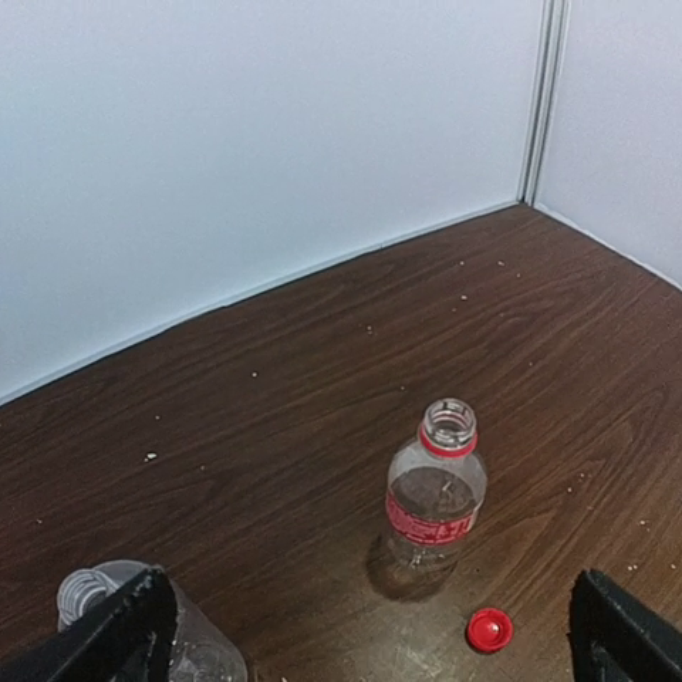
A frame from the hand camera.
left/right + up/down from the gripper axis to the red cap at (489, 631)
right by 84 mm, then down by 212 mm
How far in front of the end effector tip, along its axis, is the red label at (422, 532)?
about 146 mm
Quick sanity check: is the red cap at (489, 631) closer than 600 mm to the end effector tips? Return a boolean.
true
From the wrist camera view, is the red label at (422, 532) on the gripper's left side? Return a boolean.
false
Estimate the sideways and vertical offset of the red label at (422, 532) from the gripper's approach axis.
right by 31 mm, then down by 126 mm
